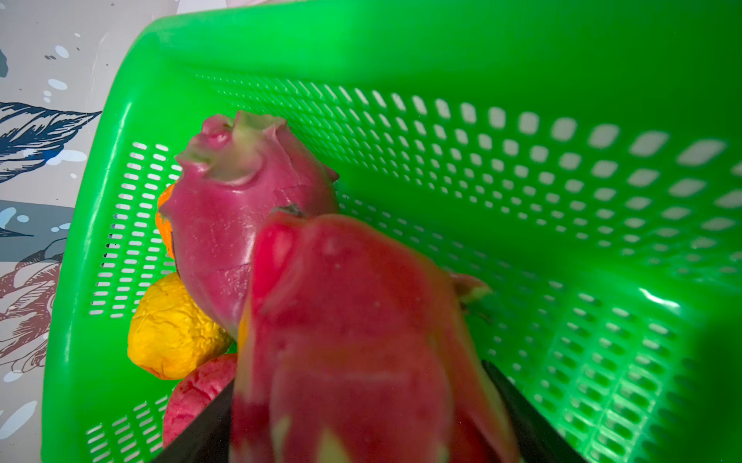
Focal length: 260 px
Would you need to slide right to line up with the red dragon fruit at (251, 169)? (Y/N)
N
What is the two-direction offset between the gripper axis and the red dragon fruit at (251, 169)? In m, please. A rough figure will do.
left by 0.05 and up by 0.06
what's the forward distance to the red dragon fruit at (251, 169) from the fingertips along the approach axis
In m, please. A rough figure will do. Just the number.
0.05
